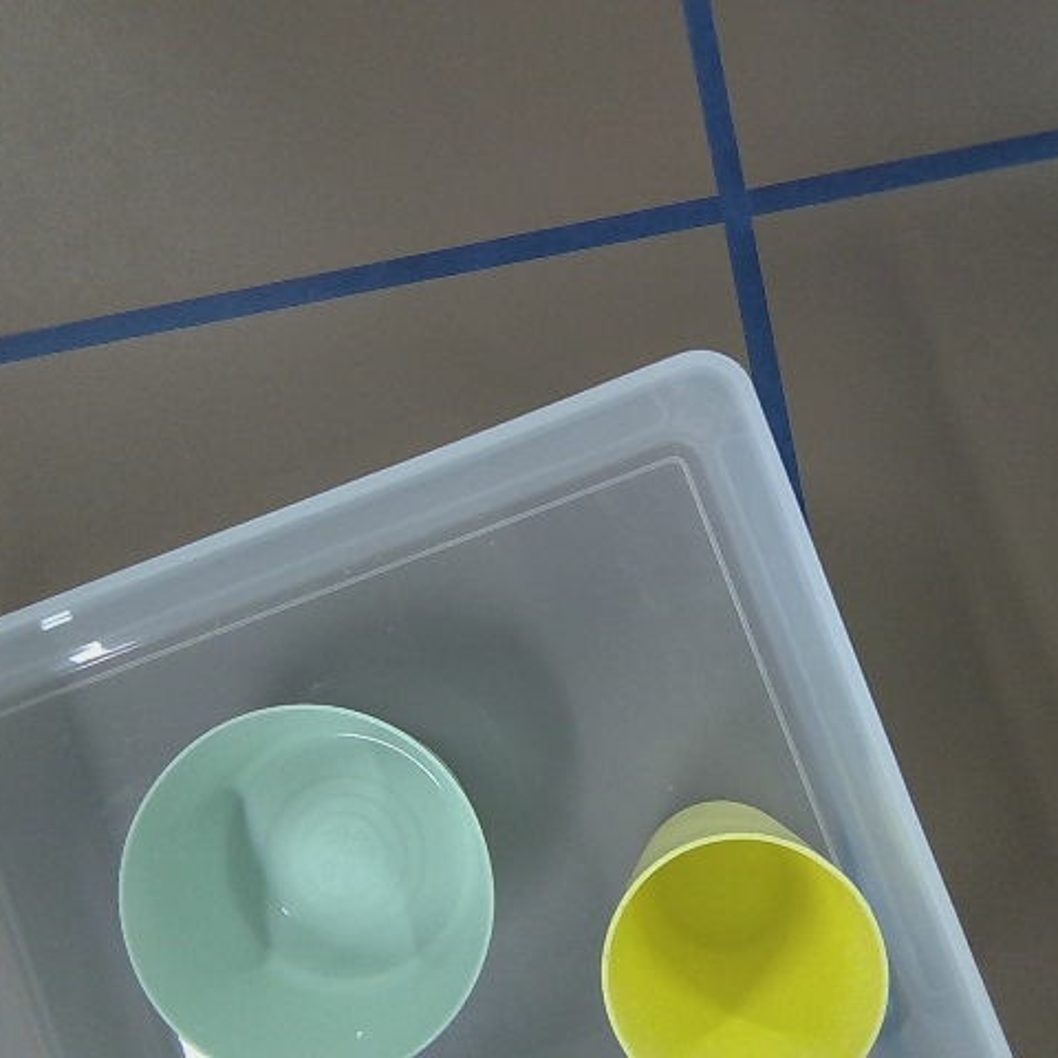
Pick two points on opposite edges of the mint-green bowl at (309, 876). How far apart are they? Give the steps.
True size ≈ 12.1 cm
Opposite edges: (120, 881), (492, 881)
Apparent size = 492 - 120 = 372 px
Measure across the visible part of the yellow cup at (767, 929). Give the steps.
True size ≈ 7.8 cm
Opposite edges: (609, 929), (880, 929)
Apparent size = 880 - 609 = 271 px
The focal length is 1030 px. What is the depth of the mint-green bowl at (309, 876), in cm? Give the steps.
Depth = focal length · true size / apparent size = 1030 · 12.1 / 372 = 33.5 cm
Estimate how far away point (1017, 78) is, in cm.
36.3
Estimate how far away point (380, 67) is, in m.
0.375
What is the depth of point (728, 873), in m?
0.350
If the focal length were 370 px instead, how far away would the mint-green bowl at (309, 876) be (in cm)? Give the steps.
Depth = focal length · true size / apparent size = 370 · 12.1 / 372 = 12.0 cm
